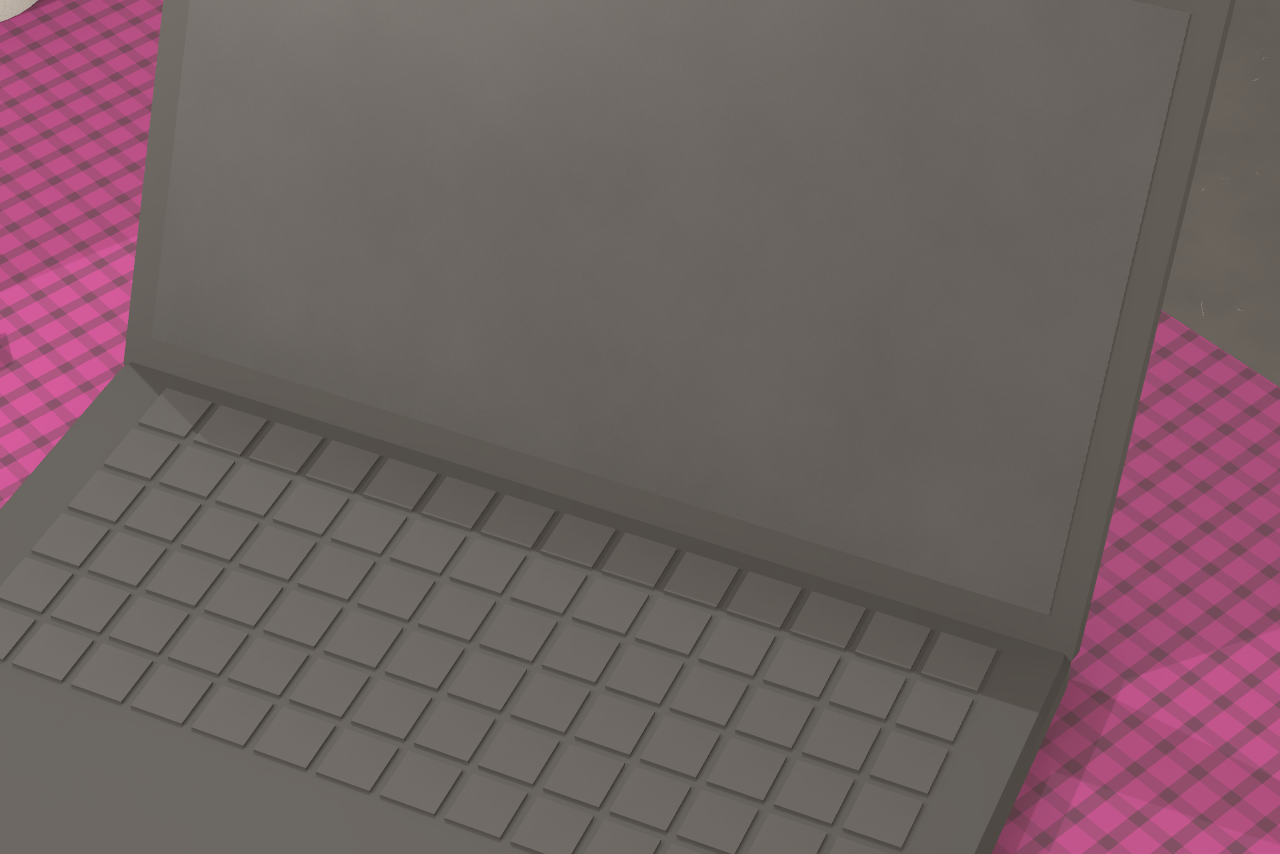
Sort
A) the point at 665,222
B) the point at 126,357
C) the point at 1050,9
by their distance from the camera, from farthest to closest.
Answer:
the point at 126,357, the point at 665,222, the point at 1050,9

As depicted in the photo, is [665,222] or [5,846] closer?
[5,846]

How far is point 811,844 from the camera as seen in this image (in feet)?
2.33

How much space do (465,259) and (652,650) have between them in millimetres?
126

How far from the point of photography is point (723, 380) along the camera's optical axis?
0.78 metres

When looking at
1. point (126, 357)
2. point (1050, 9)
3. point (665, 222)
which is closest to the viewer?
point (1050, 9)

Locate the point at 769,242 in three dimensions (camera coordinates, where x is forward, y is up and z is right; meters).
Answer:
(0.760, 0.050, 0.035)

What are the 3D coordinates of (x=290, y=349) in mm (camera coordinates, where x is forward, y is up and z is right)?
(827, 23, -103)

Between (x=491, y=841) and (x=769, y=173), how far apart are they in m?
0.19

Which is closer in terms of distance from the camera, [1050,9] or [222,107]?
[1050,9]

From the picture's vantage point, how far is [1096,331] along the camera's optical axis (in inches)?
28.76

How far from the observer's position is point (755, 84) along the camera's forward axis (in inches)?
29.51

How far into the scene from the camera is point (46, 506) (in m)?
0.81

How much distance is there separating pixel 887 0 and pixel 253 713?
9.94 inches

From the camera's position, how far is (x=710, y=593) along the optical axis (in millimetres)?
775

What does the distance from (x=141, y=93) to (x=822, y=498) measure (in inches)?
12.81

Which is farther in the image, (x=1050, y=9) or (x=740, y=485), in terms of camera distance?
(x=740, y=485)

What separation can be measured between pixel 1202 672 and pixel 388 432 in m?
0.24

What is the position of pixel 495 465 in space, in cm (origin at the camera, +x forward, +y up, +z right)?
(81.1, -1.1, -4.2)

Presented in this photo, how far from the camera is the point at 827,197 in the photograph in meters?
0.75

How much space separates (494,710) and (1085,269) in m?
0.20

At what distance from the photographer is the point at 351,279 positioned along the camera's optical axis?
2.667 feet

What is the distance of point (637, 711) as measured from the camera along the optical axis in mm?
745
